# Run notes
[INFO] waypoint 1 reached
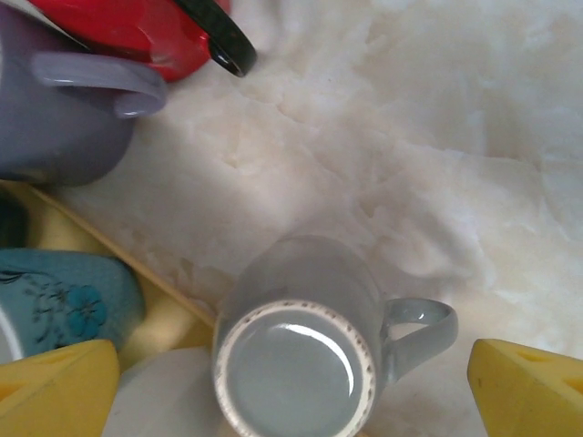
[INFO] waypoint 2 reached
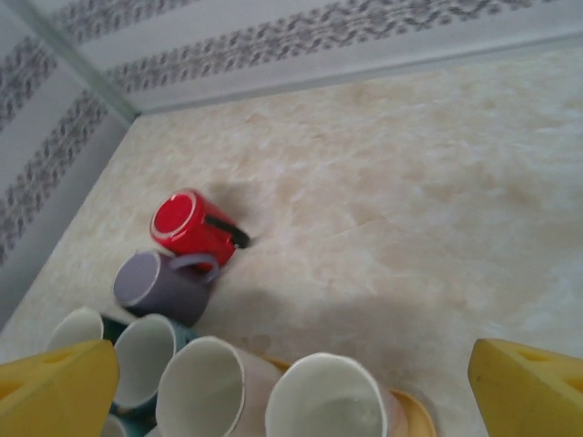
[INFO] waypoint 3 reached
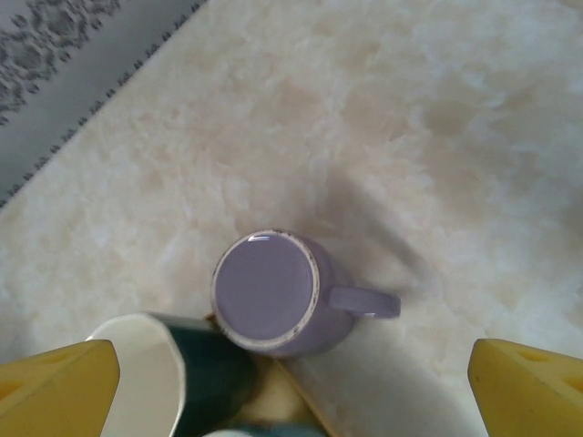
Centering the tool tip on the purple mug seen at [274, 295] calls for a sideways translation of 0.010 meters left.
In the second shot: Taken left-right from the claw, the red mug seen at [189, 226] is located 0.121 meters left.
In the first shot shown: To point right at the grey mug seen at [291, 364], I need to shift 0.000 meters left and 0.019 meters down.
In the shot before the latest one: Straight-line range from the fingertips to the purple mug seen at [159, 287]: 0.344 meters.
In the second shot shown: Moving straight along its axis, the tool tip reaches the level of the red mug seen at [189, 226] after 0.316 meters.
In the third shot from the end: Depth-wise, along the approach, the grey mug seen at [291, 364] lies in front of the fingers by 0.015 meters.
